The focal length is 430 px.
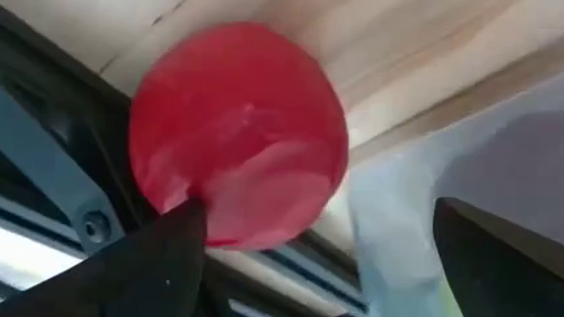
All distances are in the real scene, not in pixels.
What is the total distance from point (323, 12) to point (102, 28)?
2.93 inches

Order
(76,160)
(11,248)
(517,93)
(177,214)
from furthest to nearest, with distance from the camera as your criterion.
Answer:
(11,248)
(517,93)
(76,160)
(177,214)

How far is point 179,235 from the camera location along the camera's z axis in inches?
3.32

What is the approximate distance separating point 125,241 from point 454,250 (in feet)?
0.23

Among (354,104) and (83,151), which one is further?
(354,104)

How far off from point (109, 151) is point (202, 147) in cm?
4.3

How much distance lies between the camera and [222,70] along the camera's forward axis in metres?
0.12

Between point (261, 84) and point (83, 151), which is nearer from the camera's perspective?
point (261, 84)

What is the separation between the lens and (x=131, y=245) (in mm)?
77

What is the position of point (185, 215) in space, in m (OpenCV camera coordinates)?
(-0.021, 0.012, 0.093)

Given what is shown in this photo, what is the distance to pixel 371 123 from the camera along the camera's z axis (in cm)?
18.4

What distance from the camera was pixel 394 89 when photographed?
0.560 ft

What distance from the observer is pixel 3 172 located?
0.529 ft

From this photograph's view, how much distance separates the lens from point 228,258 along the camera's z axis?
0.22 meters

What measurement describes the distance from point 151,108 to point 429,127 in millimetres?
120

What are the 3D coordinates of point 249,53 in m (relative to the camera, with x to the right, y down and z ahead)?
(-0.009, -0.031, 0.125)

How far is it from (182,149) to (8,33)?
0.225 feet

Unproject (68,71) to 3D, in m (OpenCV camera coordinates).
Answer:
(-0.071, -0.029, 0.141)

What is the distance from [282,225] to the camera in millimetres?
135

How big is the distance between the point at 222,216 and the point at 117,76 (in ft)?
0.23

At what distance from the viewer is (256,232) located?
0.437ft

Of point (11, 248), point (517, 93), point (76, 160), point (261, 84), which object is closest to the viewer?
point (261, 84)

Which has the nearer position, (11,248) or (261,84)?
(261,84)
